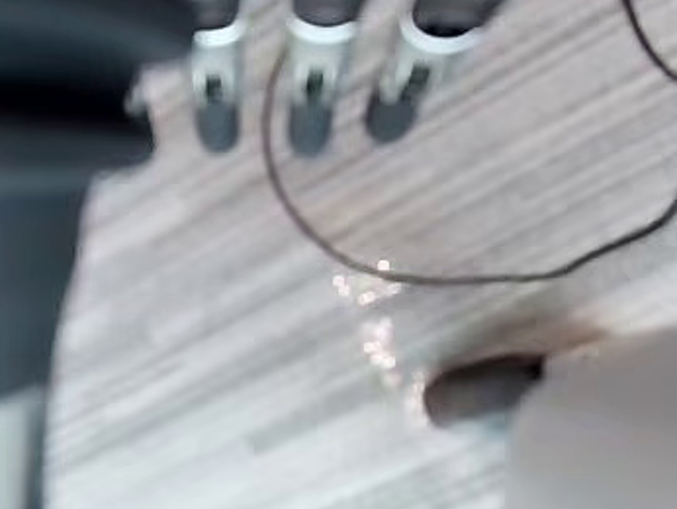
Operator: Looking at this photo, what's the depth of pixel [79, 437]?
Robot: Looks like 0.581 m.
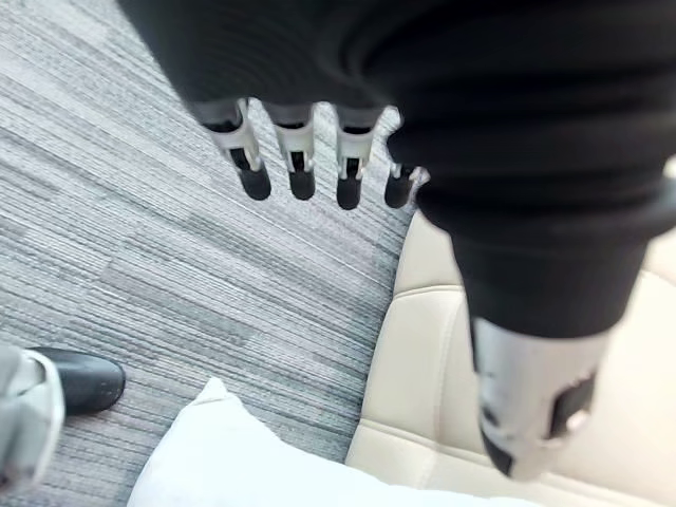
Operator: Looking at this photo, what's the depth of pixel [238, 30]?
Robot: Looks like 0.062 m.
